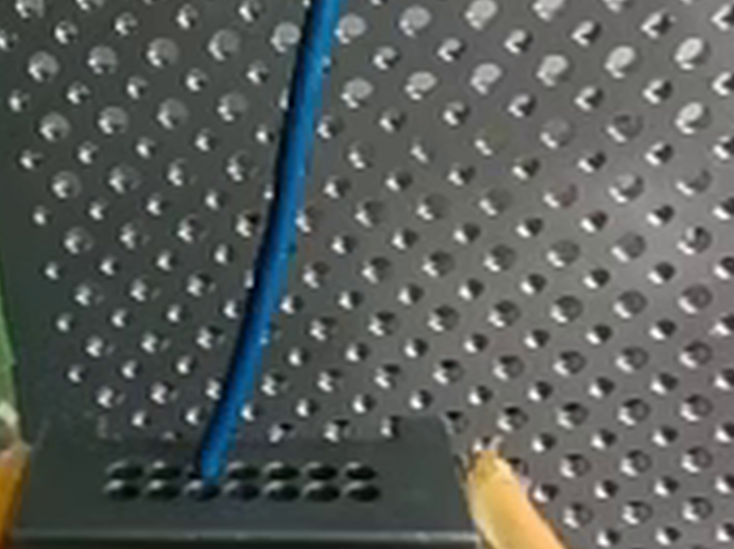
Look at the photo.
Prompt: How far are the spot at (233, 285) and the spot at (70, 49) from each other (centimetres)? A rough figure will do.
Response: That's roughly 10cm.

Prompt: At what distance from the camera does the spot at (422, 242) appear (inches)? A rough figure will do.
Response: Roughly 17in from the viewpoint.

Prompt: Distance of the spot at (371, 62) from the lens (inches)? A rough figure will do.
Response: Somewhere near 16in.

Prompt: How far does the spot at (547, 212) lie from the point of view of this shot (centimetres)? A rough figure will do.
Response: It's about 42cm away.

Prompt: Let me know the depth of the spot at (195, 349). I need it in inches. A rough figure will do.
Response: Looks like 18in.

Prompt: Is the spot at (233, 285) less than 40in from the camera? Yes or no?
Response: yes

